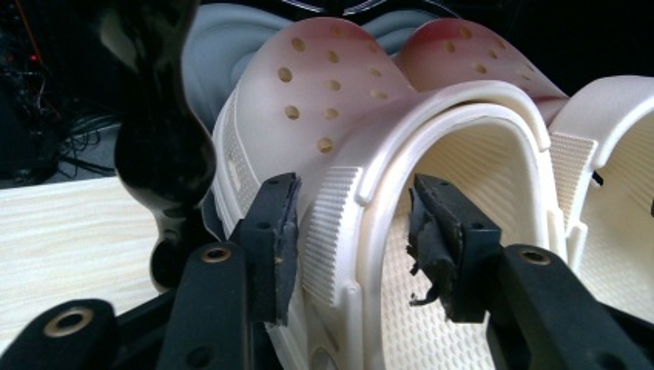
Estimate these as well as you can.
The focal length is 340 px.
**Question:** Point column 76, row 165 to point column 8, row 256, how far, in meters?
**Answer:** 1.274

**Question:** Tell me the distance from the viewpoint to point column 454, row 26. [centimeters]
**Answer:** 20.6

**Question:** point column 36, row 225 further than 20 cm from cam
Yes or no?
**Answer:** Yes.

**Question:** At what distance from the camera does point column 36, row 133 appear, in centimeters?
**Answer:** 124.5

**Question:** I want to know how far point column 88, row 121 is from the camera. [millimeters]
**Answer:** 1545

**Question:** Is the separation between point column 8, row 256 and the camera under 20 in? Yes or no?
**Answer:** Yes.

